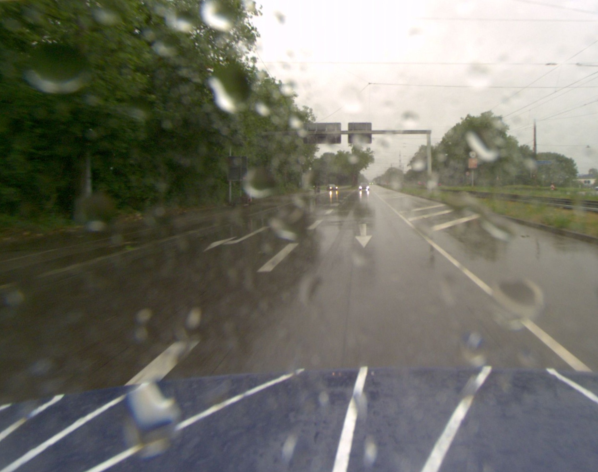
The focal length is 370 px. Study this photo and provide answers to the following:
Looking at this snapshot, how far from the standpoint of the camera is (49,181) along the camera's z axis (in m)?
14.5

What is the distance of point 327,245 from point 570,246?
6.10 m

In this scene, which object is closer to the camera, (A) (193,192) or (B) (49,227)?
(B) (49,227)

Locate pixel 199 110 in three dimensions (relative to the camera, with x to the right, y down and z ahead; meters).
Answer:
(-4.11, -5.45, 16.14)

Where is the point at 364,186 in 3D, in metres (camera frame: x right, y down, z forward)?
(13.45, -9.63, 70.36)

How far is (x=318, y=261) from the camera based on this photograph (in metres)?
7.98

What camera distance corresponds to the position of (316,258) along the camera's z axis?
836 cm

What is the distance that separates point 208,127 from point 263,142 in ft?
55.5

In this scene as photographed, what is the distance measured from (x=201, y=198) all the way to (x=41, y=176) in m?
11.6

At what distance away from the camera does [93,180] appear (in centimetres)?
1452

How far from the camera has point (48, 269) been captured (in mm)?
8281

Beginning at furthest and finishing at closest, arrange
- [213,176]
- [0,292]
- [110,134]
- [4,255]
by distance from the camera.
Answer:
[213,176] > [110,134] > [4,255] > [0,292]

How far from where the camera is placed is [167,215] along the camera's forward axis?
18165mm

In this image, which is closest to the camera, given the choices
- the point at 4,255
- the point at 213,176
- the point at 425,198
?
the point at 4,255

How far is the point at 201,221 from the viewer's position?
1623cm

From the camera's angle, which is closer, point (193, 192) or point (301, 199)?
point (193, 192)

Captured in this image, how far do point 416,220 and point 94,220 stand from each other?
39.0 feet

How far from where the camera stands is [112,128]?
1271cm

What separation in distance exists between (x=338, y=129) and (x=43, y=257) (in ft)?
92.5

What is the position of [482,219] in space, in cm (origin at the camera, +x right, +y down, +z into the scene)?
(762, -63, 1399)

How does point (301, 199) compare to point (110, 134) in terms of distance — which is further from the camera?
point (301, 199)

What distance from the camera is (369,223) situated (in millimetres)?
14316

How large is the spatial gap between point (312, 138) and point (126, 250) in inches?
1053
